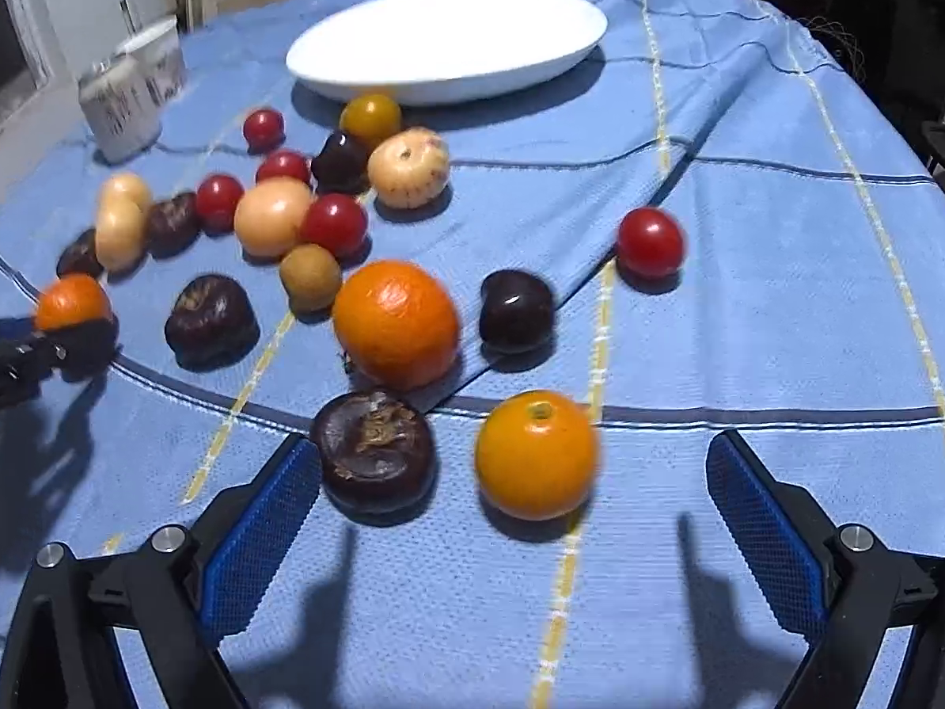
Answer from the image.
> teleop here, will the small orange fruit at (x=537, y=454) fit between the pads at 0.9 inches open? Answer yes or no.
no
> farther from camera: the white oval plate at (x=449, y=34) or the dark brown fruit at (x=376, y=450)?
white oval plate
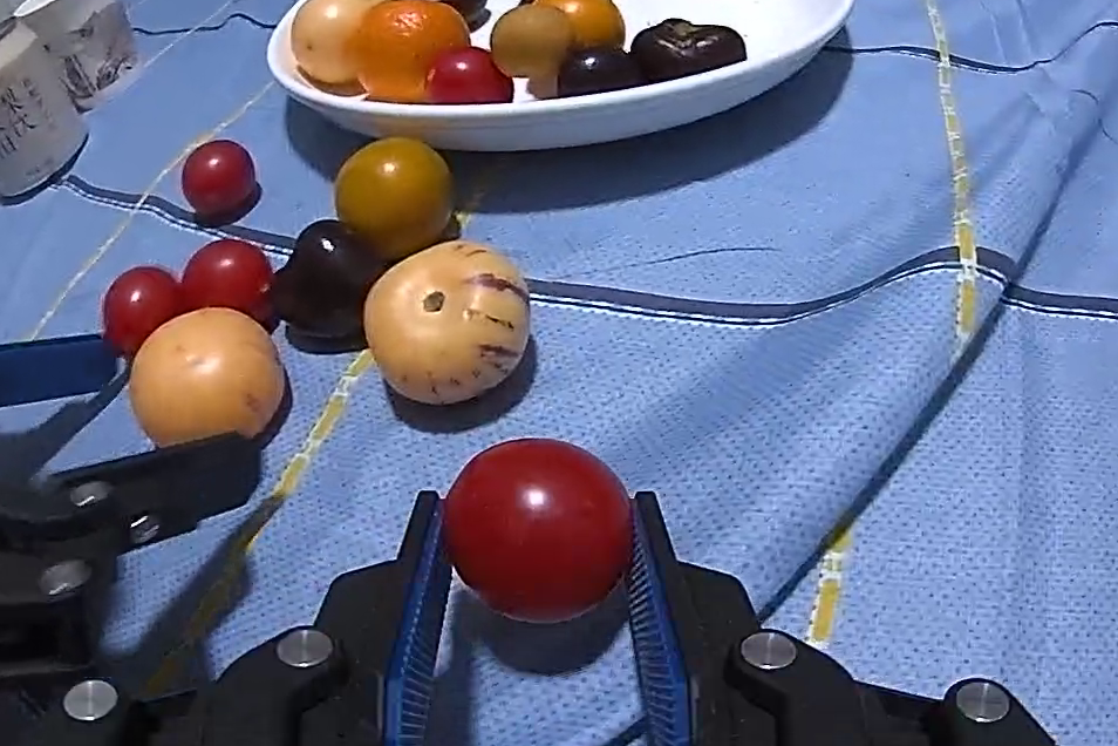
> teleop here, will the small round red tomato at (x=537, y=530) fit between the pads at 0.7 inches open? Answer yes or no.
no
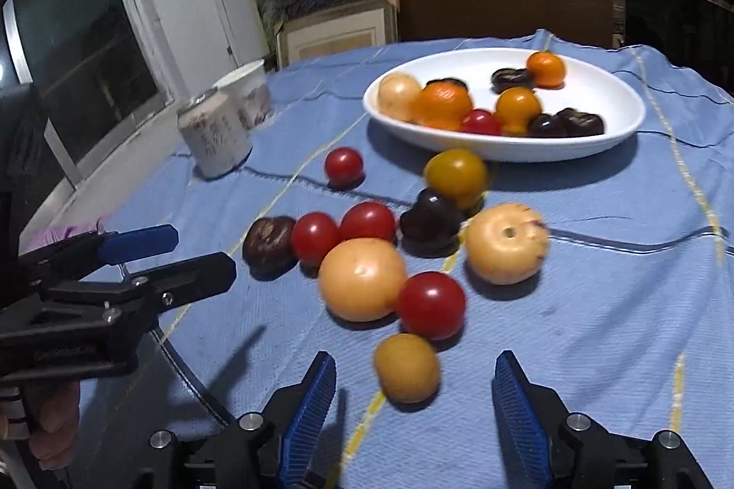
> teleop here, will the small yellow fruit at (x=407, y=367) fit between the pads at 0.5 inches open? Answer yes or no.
no
